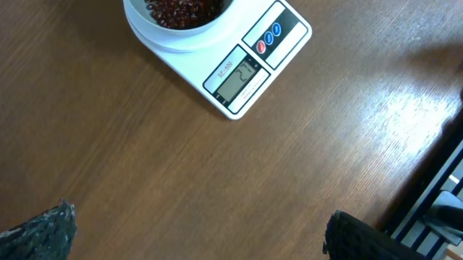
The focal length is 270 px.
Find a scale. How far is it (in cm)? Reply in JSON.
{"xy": [229, 56], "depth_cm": 32.7}
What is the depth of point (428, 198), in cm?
32.1
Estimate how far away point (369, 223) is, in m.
0.339
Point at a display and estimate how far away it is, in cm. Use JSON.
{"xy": [242, 74], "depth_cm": 32.9}
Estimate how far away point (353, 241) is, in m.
0.081
